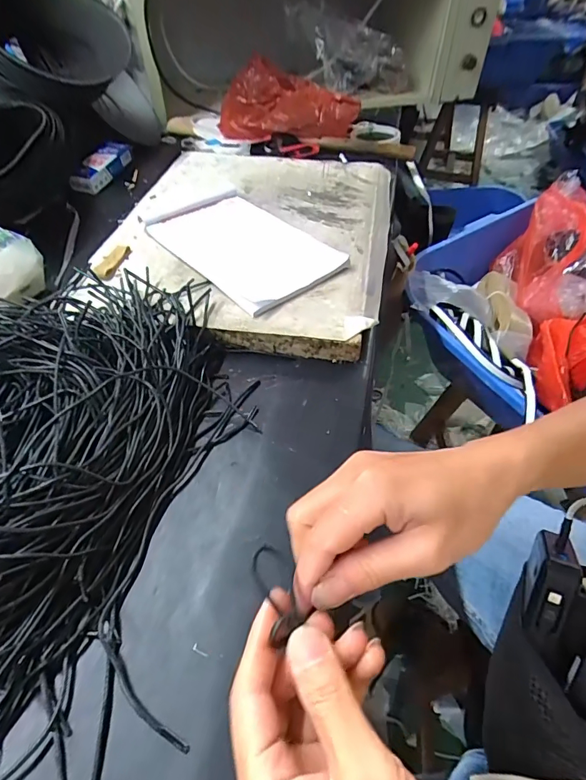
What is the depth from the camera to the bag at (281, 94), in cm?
78.3
